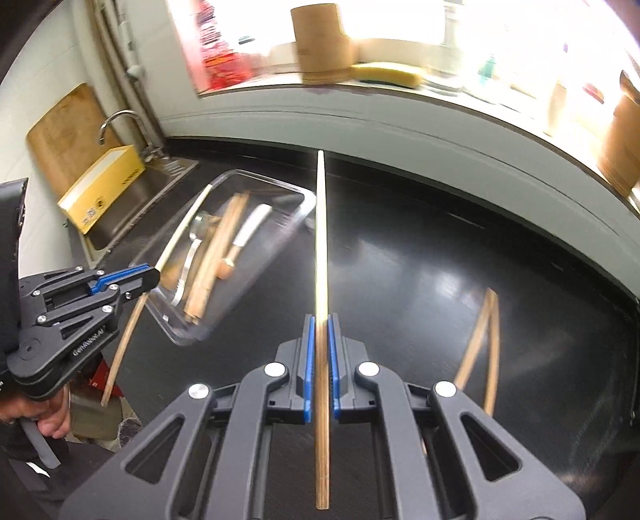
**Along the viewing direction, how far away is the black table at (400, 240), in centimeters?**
I'd estimate 33.5 cm.

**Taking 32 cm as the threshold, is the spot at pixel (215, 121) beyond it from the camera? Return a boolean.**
True

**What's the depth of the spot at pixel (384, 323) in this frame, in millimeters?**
269 mm from the camera.

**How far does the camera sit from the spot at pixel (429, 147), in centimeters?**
It's 30.8 cm away.

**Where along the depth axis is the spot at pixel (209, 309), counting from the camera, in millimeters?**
Roughly 302 mm from the viewpoint.

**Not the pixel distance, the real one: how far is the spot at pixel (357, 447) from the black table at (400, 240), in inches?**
They're about 10.6 in apart.

